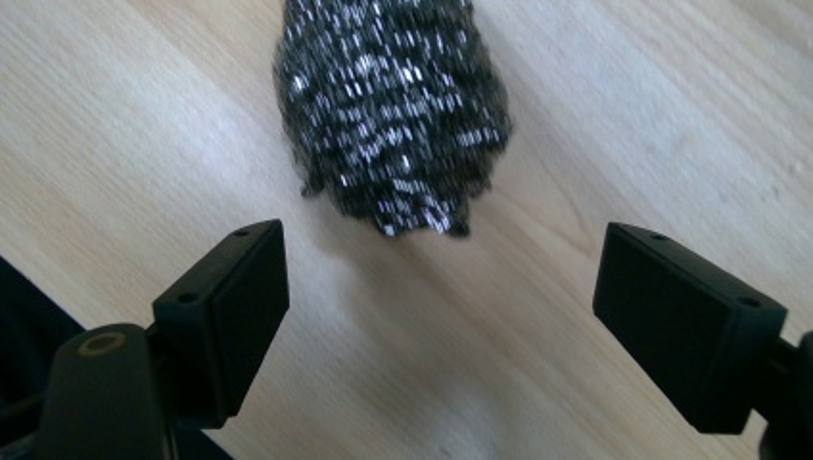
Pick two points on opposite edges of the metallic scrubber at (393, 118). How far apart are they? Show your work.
Real span ≈ 5.6 cm
Edge pixels: (282, 118), (511, 118)
Span in the image = 511 - 282 = 229 px
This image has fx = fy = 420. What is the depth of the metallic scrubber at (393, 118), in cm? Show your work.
Distance = focal length · real span / span in the image = 420 · 5.6 / 229 = 10.3 cm
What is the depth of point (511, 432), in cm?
13.5
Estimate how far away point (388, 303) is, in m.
0.132
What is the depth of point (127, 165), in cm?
13.2
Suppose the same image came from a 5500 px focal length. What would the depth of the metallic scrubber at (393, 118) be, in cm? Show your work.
Distance = focal length · real span / span in the image = 5500 · 5.6 / 229 = 134.5 cm
